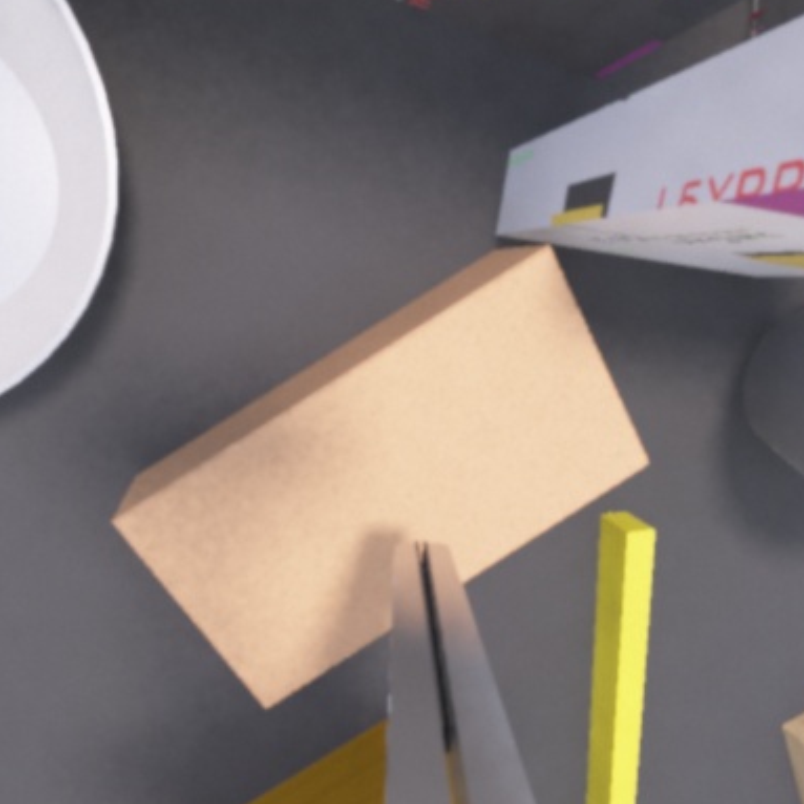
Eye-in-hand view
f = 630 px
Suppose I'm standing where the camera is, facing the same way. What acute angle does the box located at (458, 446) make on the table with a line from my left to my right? about 30 deg
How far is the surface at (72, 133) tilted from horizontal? about 49 deg
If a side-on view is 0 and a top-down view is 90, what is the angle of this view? about 72 deg
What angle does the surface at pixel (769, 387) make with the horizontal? about 73 deg
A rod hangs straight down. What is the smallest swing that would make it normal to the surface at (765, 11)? about 90 deg
